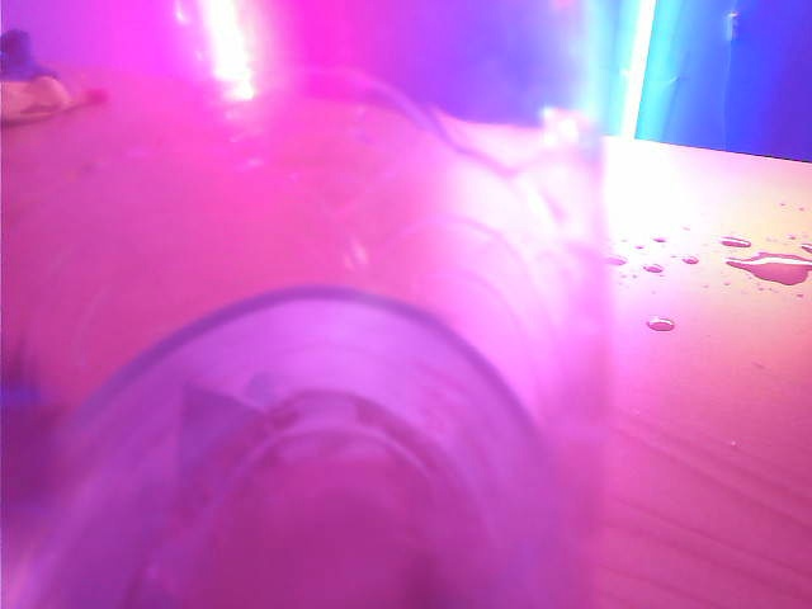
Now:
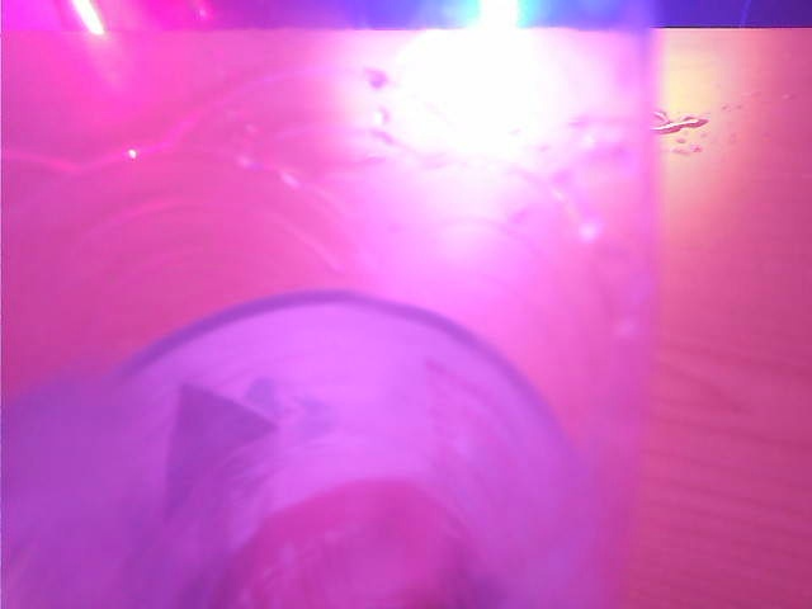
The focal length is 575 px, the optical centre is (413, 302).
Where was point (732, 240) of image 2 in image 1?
out of view
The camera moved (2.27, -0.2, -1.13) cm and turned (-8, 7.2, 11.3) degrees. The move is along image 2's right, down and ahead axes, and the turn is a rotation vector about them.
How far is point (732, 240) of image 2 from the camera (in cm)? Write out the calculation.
Match in image 1: out of view, so can't triangulate
Depth by eye ≈ 26.5 cm
